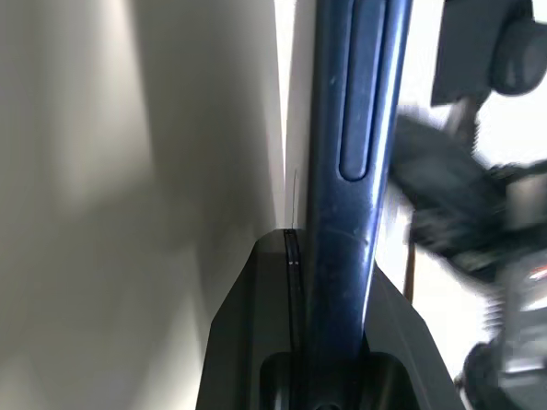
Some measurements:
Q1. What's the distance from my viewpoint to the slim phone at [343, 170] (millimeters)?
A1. 55 mm.

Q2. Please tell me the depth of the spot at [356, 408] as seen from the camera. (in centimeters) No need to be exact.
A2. 6 cm.

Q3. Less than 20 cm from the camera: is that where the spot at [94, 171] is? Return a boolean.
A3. True

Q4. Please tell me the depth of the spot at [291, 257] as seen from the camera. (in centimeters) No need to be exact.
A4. 7 cm.

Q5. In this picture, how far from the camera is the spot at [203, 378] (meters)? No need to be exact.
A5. 0.06 m.

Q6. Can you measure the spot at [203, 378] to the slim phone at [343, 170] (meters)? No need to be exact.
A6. 0.04 m.

